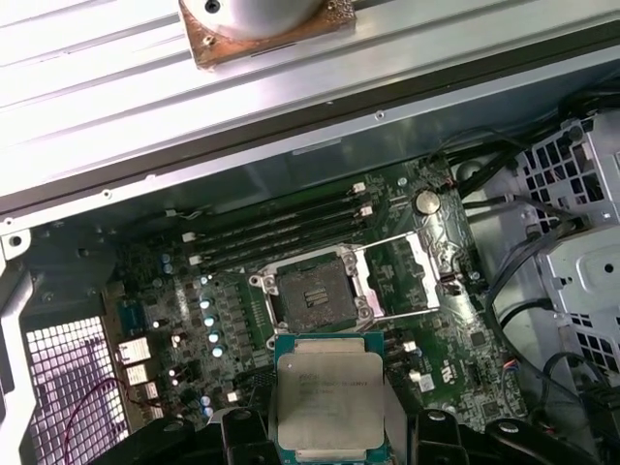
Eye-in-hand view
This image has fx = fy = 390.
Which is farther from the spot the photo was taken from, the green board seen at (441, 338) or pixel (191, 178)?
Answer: the green board seen at (441, 338)
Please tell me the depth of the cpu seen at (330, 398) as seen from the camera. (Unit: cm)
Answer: 15.1 centimeters
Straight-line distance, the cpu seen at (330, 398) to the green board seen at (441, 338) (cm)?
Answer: 20.2 centimeters
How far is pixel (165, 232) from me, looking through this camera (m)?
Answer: 0.334 meters
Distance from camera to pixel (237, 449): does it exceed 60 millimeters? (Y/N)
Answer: Y
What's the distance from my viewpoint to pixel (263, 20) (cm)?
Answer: 33.7 centimeters
